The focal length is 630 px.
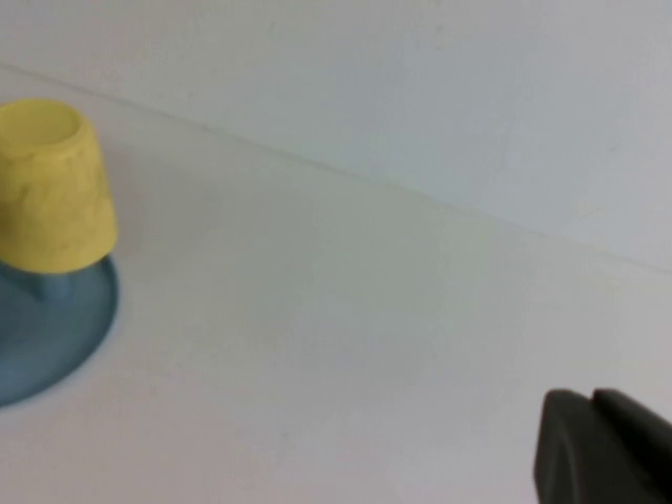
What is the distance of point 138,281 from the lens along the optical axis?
47.5cm

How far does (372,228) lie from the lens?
0.58 metres

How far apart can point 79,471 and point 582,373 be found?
1.269 ft

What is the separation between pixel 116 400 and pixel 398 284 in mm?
247

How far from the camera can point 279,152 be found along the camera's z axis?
24.48 inches

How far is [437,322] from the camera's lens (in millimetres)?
526

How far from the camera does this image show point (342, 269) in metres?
0.54

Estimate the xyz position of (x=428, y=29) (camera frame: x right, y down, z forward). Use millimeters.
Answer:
(78, -195, 530)

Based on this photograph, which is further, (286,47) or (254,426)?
(286,47)

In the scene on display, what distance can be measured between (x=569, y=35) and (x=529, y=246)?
0.20 meters

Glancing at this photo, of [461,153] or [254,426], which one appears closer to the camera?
[254,426]

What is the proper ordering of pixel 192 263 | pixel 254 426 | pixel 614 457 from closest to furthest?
1. pixel 614 457
2. pixel 254 426
3. pixel 192 263

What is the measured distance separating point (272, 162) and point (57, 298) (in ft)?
0.81

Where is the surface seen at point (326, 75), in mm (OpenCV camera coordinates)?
(-7, -172, 575)

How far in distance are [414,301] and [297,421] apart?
157mm

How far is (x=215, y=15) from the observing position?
0.55 m

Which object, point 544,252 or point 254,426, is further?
point 544,252

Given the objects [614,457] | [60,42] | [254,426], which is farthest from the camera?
[60,42]

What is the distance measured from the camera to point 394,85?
0.57 meters

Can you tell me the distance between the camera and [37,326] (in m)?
0.43

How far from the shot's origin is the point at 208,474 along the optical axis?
0.39 metres

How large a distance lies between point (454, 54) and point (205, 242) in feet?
0.86

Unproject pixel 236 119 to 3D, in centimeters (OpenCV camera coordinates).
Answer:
(-9.5, -14.3, 62.3)
